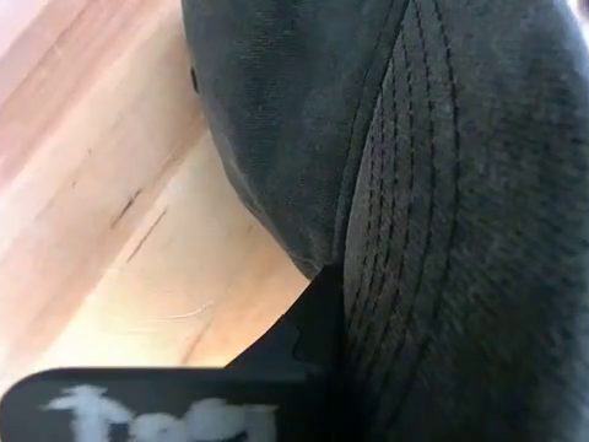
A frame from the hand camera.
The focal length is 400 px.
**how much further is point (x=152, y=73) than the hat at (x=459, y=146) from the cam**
Roughly 11.0cm.

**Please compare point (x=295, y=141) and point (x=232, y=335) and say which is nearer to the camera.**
Point (x=295, y=141).

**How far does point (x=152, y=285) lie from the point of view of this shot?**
Roughly 16.3cm.

